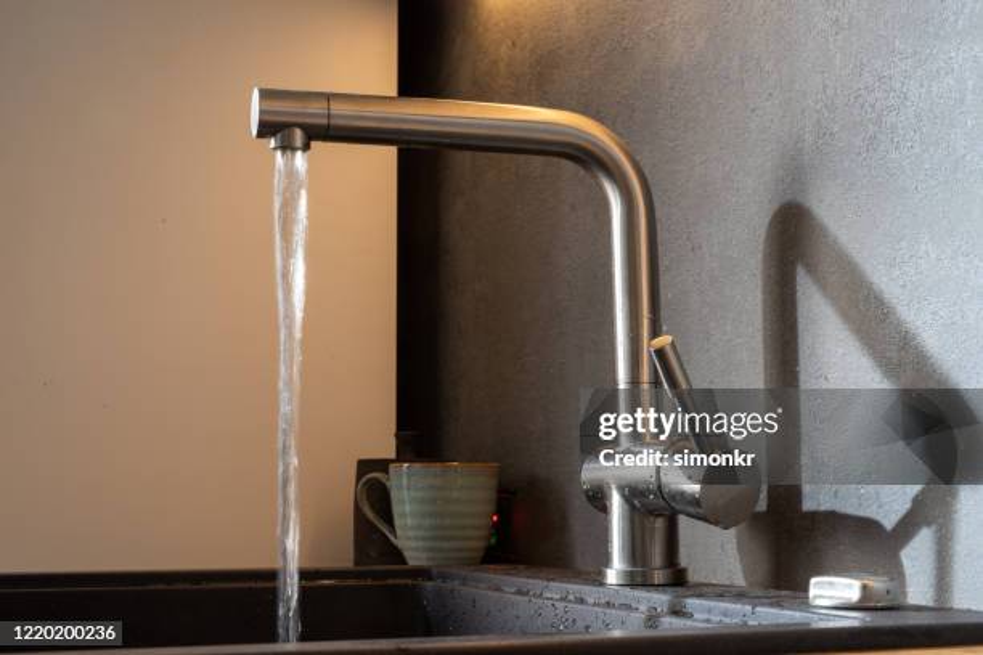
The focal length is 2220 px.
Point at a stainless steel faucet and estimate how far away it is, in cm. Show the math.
Location: (628, 272)
Opposite edges: (416, 98), (720, 522)
Size in the image = sqrt((720 - 416)^2 + (522 - 98)^2) = 522 px
Actual size ≈ 31.1 cm
Distance = focal length * actual size / size in the image = 2220 * 31.1 / 522 = 132.3 cm
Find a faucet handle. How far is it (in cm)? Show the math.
Location: (702, 482)
Opposite edges: (660, 336), (728, 527)
Size in the image = sqrt((728 - 660)^2 + (527 - 336)^2) = 203 px
Actual size ≈ 11.4 cm
Distance = focal length * actual size / size in the image = 2220 * 11.4 / 203 = 124.7 cm
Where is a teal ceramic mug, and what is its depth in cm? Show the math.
Location: (436, 509)
Opposite edges: (355, 500), (493, 512)
Size in the image = sqrt((493 - 355)^2 + (512 - 500)^2) = 139 px
Actual size ≈ 10.3 cm
Distance = focal length * actual size / size in the image = 2220 * 10.3 / 139 = 164.5 cm
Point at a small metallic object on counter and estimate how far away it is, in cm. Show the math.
Location: (855, 591)
Opposite edges: (810, 589), (900, 593)
Size in the image = sqrt((900 - 810)^2 + (593 - 589)^2) = 90 px
Actual size ≈ 4.6 cm
Distance = focal length * actual size / size in the image = 2220 * 4.6 / 90 = 113.5 cm
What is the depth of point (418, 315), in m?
1.905
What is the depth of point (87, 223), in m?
1.775
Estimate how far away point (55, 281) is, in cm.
175.8
